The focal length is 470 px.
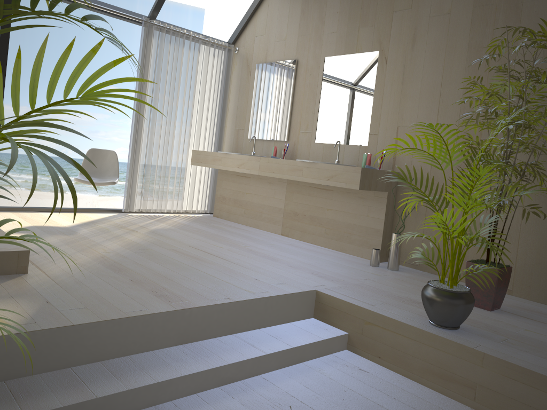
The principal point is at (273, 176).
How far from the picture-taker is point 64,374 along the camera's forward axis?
1.82 metres

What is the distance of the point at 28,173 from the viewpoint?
1373 centimetres

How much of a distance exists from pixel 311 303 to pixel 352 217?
1507 millimetres

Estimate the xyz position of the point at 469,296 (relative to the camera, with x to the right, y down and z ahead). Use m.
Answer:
(0.97, 0.59, 2.34)

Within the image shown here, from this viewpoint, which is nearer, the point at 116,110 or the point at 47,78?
the point at 47,78

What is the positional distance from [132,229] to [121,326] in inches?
90.0

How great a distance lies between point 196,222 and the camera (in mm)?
5050

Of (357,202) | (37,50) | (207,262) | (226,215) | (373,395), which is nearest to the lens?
(373,395)

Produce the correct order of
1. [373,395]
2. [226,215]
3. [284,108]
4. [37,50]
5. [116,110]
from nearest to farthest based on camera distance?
[373,395]
[284,108]
[226,215]
[37,50]
[116,110]

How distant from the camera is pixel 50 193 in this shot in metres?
14.1

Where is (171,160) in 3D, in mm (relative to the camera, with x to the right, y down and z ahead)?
(-1156, -183, 5342)

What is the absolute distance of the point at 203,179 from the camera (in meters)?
5.68

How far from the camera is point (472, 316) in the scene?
266 cm

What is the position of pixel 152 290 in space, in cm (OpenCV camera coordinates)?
(-63, 59, 246)

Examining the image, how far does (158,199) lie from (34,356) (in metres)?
3.60

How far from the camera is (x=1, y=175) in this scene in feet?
43.9

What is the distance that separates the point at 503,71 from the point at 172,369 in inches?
102

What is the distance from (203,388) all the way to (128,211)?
3340mm

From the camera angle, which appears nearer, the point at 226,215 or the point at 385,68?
the point at 385,68

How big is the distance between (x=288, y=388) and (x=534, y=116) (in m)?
1.95

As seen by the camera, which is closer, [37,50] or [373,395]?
[373,395]

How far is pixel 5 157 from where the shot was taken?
13376 mm

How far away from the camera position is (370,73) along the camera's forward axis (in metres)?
4.33
